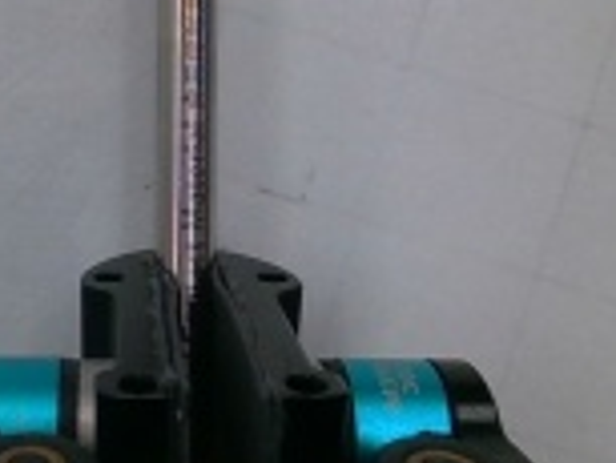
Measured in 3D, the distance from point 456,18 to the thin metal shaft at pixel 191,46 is 33 mm.
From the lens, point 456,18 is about 118 mm away.
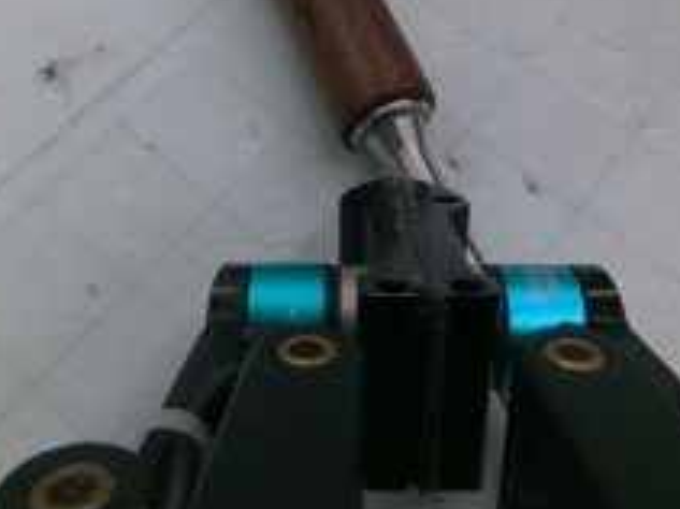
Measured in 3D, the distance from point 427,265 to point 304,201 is 43 mm.
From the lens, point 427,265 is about 80 mm away.
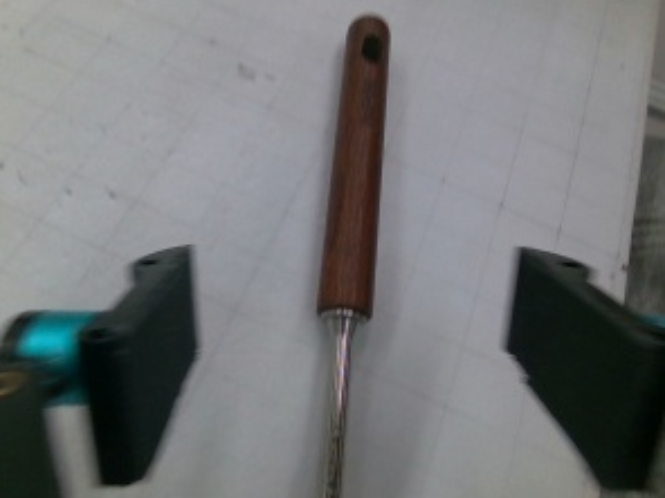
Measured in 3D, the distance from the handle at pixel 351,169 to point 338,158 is 9 mm.
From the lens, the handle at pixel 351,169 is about 165 mm away.
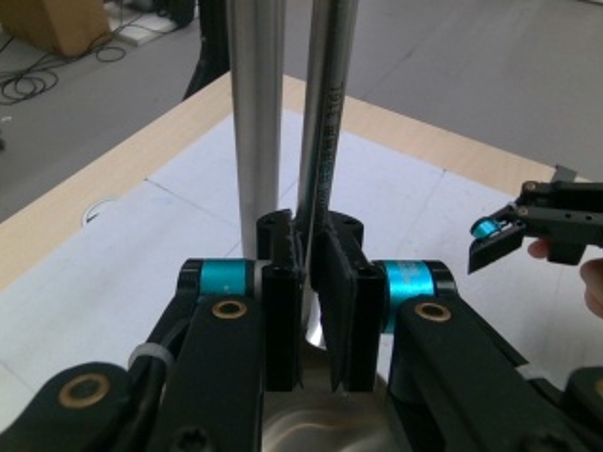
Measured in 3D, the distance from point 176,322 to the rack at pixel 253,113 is 91 mm.
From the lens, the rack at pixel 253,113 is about 143 mm away.
